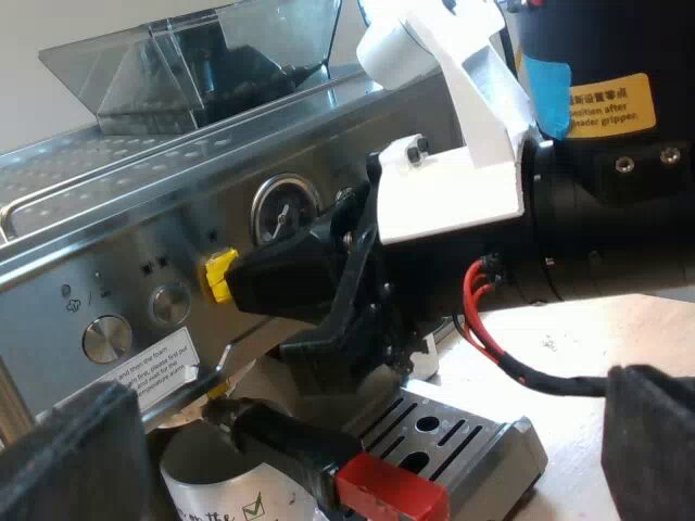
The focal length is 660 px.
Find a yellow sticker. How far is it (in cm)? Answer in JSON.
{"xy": [614, 107], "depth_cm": 22.8}
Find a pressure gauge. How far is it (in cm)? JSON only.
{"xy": [286, 201], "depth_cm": 32.3}
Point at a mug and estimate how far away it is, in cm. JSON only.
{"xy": [215, 483], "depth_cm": 36.4}
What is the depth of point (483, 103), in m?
0.253
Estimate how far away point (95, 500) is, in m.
0.103
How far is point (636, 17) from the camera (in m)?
0.209
